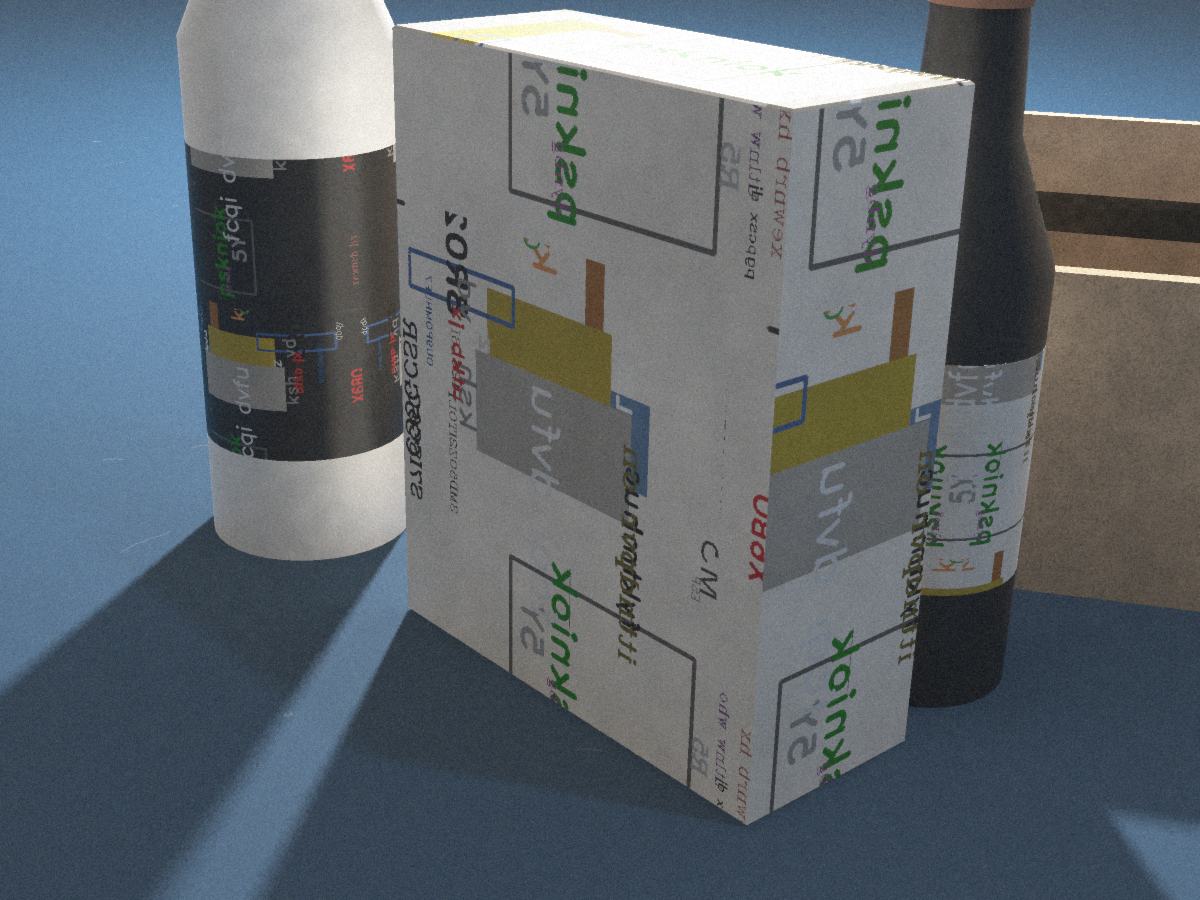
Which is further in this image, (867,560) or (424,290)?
(424,290)

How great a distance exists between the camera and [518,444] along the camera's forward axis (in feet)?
1.623

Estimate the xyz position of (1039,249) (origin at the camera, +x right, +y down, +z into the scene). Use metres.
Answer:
(0.128, -0.058, 0.472)

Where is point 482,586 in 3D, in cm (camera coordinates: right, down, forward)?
(-3.8, 4.4, 52.9)

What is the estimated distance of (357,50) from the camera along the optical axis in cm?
54.4

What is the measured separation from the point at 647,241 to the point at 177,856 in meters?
0.208

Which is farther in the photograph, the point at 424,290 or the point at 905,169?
the point at 424,290

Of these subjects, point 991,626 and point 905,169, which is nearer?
point 905,169

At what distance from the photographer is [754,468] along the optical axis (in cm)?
41.7

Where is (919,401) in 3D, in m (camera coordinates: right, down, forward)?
(0.088, -0.013, 0.447)

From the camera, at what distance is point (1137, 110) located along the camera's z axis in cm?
148.8

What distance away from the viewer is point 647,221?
426 mm

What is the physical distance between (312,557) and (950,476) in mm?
244

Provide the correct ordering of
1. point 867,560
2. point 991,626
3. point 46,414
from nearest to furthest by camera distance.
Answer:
1. point 867,560
2. point 991,626
3. point 46,414

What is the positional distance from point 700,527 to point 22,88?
4.023ft

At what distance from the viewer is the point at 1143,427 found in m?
0.560

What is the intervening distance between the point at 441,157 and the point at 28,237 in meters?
0.605

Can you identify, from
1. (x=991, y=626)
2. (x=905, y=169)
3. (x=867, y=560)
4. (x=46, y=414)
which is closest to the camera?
(x=905, y=169)

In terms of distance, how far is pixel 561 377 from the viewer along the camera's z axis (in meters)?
0.470

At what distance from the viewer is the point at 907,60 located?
1732mm

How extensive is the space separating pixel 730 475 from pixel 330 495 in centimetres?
21.6

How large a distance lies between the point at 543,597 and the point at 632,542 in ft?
0.172

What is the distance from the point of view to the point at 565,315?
46.2cm
